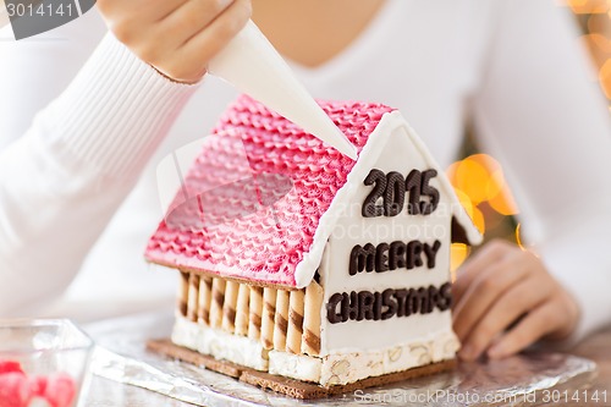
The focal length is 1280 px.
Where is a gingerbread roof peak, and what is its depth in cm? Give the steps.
Position in the image: (263, 194)
Endpoints: (168, 265), (380, 104)
Apparent size = √((380 - 168)² + (265 - 104)²) = 266 px
Physical size ≈ 18.5 cm
Depth = focal length × physical size / apparent size = 1280 × 18.5 / 266 = 89.0 cm
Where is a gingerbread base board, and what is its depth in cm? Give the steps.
Position in the image: (289, 383)
Endpoints: (147, 346), (452, 368)
Apparent size = √((452 - 147)² + (368 - 346)²) = 306 px
Physical size ≈ 20.9 cm
Depth = focal length × physical size / apparent size = 1280 × 20.9 / 306 = 87.4 cm
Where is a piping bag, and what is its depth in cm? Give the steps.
Position in the image: (275, 84)
Endpoints: (227, 44), (356, 157)
Apparent size = √((356 - 227)² + (157 - 44)²) = 171 px
Physical size ≈ 10.7 cm
Depth = focal length × physical size / apparent size = 1280 × 10.7 / 171 = 80.1 cm
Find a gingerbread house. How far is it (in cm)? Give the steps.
Position in the image: (314, 248)
Endpoints: (163, 221), (449, 270)
Apparent size = √((449 - 163)² + (270 - 221)²) = 290 px
Physical size ≈ 20.1 cm
Depth = focal length × physical size / apparent size = 1280 × 20.1 / 290 = 88.7 cm
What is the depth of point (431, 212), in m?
0.92
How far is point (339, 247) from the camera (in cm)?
85.9
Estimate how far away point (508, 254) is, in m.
1.07
